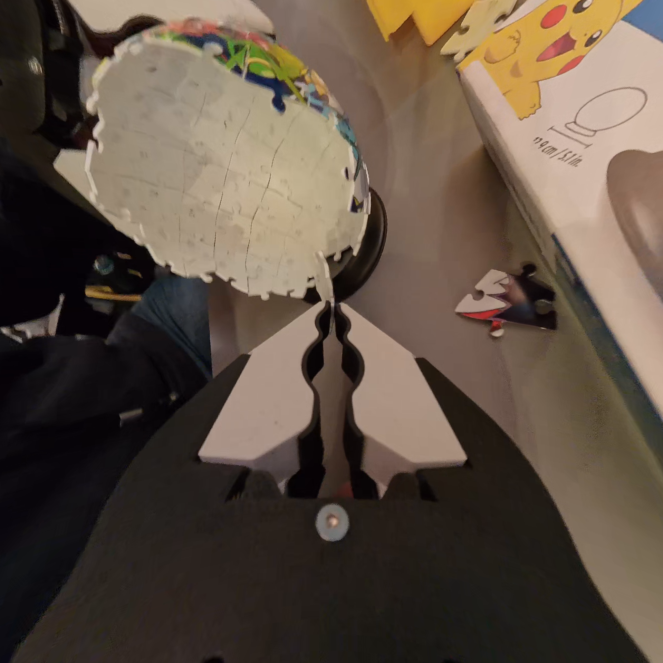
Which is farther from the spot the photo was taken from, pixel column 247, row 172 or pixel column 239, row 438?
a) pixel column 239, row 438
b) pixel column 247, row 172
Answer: b
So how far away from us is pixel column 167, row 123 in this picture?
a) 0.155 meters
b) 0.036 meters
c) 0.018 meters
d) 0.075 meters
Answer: a
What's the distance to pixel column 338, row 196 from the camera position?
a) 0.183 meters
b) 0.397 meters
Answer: a
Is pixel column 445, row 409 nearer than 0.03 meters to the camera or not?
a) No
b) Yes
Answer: a
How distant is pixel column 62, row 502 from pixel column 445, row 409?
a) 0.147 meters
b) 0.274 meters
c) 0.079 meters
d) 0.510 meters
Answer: b
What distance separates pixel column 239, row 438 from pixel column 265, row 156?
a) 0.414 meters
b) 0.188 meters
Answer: b
